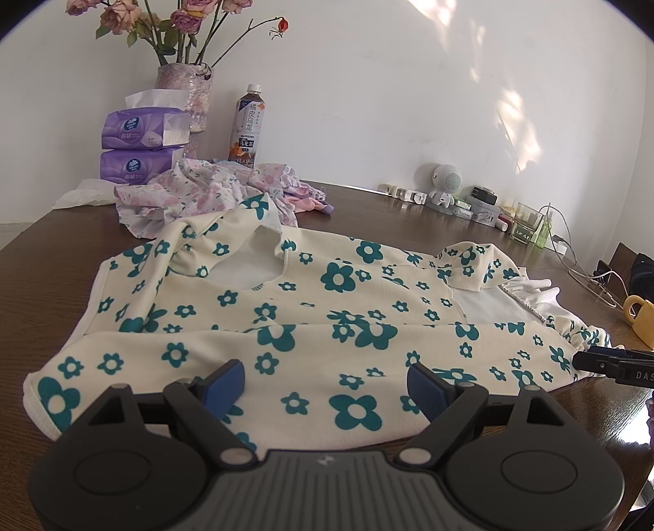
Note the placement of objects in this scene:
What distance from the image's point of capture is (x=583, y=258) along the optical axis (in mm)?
1080

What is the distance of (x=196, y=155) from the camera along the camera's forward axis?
0.598 m

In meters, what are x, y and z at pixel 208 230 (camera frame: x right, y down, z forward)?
(-0.095, -0.052, 0.225)

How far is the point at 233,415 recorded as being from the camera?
0.137m

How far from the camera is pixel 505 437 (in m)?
0.061

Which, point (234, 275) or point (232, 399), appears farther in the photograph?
point (234, 275)

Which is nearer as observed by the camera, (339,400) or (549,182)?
(339,400)

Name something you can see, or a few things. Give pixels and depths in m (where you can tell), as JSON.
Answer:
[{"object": "yellow mug", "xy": [642, 319]}, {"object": "tea bottle", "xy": [247, 123], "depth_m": 0.544}, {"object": "cream floral dress", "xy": [286, 323]}]

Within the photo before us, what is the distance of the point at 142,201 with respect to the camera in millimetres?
311

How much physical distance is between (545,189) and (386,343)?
3.554ft

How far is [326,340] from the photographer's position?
0.623 feet

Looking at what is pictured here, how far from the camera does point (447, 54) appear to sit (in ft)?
1.868

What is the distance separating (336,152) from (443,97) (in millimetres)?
342

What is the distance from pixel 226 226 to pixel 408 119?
65.7 cm

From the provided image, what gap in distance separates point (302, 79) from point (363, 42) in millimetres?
182

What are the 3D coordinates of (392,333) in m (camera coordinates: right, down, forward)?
(0.045, 0.026, 0.207)

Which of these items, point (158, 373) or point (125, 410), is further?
point (158, 373)

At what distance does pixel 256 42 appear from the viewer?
48.8cm
